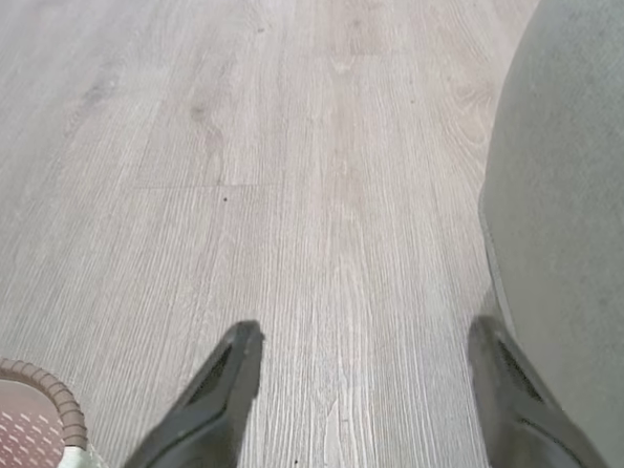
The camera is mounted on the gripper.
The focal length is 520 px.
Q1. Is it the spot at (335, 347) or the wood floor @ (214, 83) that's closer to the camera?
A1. That's the spot at (335, 347).

